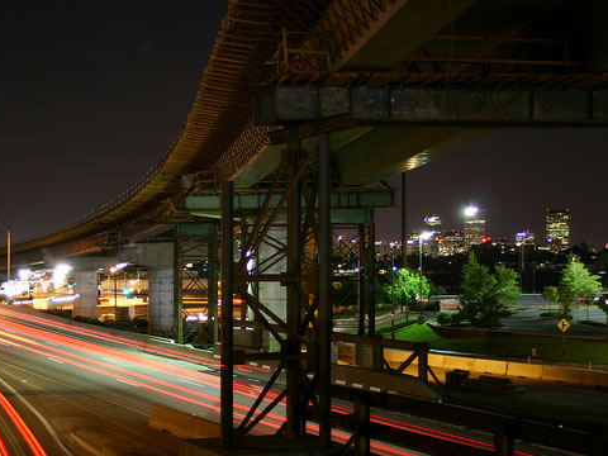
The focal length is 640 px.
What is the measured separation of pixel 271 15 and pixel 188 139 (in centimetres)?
1571

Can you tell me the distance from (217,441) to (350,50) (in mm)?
6884

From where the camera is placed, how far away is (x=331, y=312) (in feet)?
31.2

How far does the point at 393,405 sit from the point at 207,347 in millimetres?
36703

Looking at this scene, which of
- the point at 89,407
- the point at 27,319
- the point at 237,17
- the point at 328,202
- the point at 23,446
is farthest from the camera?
the point at 27,319

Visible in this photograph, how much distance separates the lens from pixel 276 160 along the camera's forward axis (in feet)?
78.8

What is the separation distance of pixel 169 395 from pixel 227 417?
15.9 m

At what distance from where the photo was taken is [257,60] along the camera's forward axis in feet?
58.9

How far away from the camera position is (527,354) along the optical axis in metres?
41.4

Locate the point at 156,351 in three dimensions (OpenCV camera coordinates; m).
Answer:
(-8.92, 7.46, 38.25)

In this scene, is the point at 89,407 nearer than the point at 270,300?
Yes

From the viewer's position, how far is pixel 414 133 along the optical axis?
19.3 metres

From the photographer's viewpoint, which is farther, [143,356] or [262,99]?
[143,356]

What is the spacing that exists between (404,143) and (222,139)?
10.8 meters

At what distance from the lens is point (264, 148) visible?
73.3ft

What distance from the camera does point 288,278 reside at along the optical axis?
32.9 ft

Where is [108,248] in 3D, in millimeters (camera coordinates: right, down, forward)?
(-19117, 2037, 61594)

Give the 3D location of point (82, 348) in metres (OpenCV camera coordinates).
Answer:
(-13.36, 7.31, 38.03)

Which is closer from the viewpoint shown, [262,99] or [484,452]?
[484,452]

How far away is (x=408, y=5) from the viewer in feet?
29.6

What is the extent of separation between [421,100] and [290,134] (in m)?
2.37

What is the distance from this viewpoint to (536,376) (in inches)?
1326

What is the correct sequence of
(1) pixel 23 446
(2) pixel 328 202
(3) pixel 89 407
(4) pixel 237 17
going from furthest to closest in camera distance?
(3) pixel 89 407, (1) pixel 23 446, (4) pixel 237 17, (2) pixel 328 202
